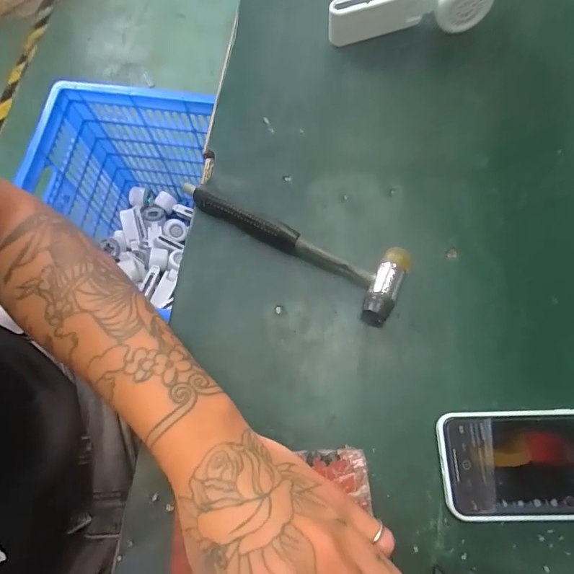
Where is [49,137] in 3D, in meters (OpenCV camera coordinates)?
(-0.493, -0.310, 0.846)

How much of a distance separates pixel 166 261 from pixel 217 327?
756 millimetres

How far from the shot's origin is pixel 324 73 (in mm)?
425

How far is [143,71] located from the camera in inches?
53.37

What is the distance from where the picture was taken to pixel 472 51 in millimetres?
461

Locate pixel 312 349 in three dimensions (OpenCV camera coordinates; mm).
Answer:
(21, 52, 342)

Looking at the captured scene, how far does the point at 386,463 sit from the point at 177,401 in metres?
0.170

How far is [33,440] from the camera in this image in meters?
0.367

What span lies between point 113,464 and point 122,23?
4.844 feet

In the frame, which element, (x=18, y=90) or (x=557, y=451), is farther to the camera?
(x=18, y=90)

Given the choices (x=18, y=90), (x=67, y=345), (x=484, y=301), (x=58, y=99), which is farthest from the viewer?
(x=18, y=90)

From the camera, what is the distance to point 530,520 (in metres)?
0.293

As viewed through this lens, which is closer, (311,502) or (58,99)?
(311,502)

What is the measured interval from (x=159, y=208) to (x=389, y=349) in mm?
964

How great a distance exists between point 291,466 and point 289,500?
1.05 inches

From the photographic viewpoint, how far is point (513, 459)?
0.303 meters

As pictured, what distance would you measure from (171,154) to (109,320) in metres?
0.840

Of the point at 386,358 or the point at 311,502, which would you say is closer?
the point at 311,502

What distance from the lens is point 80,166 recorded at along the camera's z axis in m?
0.937

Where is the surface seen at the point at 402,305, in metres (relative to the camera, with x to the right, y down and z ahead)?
(0.101, 0.016, 0.357)

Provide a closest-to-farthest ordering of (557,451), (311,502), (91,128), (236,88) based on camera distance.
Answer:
(311,502)
(557,451)
(236,88)
(91,128)

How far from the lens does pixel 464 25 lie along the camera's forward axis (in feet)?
1.449

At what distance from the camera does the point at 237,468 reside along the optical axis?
0.765 ft
